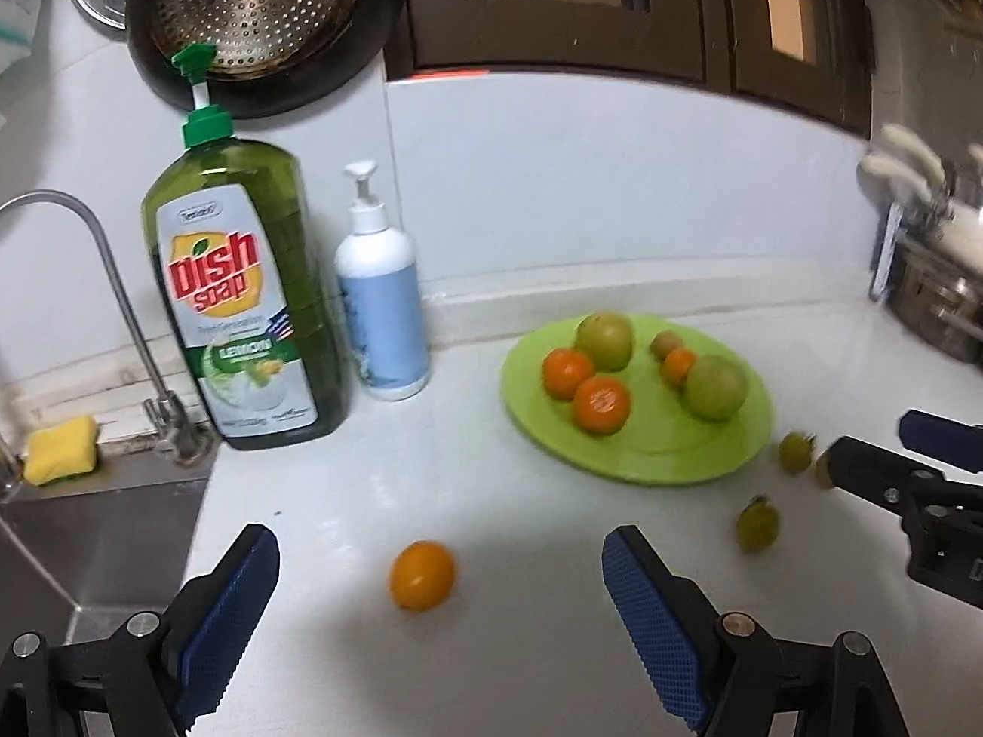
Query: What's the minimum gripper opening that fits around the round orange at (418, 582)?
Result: about 3.3 centimetres
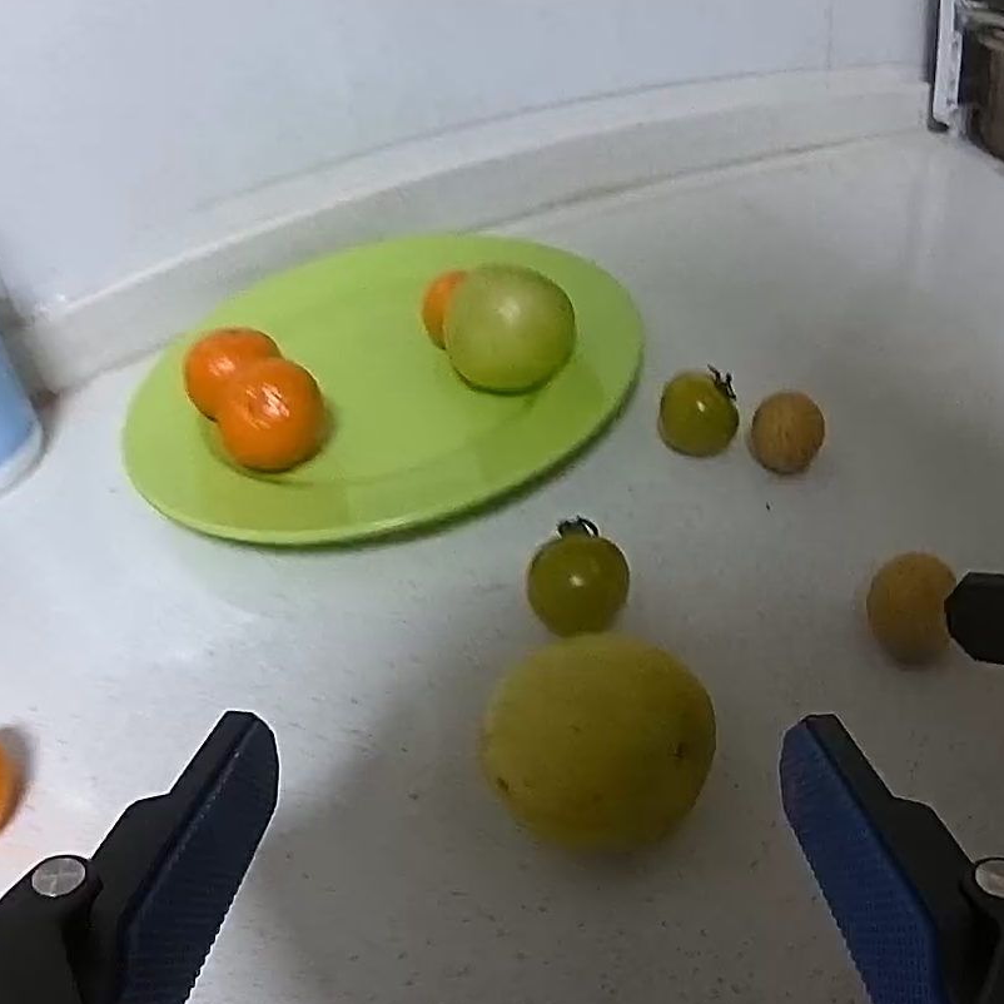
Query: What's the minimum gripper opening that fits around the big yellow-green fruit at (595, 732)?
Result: about 4.9 centimetres
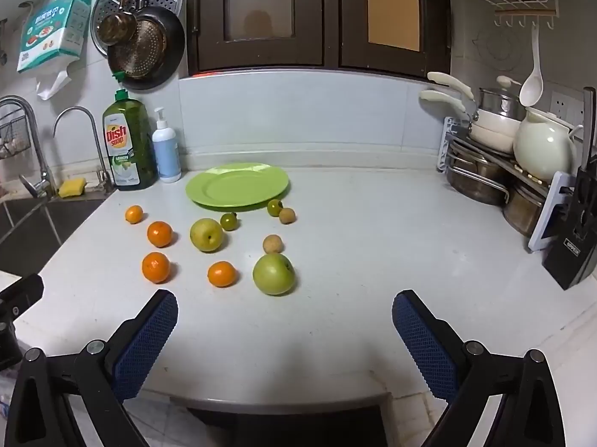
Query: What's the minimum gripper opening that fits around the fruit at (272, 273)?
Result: about 4.8 centimetres
